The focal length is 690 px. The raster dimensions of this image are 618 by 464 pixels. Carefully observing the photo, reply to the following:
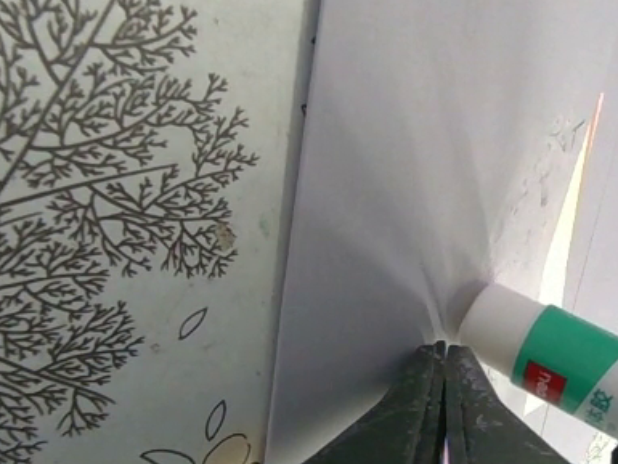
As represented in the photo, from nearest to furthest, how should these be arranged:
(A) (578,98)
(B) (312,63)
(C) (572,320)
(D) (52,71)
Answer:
1. (D) (52,71)
2. (B) (312,63)
3. (C) (572,320)
4. (A) (578,98)

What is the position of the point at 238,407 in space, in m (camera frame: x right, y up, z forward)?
(-0.011, -0.029, 0.119)

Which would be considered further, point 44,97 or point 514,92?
point 514,92

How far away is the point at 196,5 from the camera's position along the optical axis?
3.66 inches

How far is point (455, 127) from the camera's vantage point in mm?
132

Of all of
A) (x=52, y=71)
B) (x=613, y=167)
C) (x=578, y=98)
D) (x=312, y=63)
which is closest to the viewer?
(x=52, y=71)

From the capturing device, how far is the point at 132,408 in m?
0.105

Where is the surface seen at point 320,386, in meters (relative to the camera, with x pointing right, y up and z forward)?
(0.002, -0.029, 0.130)

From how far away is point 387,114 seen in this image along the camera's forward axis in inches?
4.70

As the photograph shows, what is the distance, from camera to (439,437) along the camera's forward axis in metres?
0.096

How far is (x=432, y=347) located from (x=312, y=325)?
33mm

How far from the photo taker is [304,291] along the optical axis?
0.120 m

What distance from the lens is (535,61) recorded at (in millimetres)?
142

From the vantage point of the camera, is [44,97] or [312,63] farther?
[312,63]

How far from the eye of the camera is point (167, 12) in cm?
9.1

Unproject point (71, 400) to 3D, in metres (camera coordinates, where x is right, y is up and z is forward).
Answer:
(-0.031, -0.023, 0.099)

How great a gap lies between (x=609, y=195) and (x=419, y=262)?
0.080 m

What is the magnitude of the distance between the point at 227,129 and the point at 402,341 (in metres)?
0.062

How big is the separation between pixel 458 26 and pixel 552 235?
2.73 inches

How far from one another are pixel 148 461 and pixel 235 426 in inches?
0.59

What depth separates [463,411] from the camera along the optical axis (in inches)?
3.89

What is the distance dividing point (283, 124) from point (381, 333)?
5.0cm
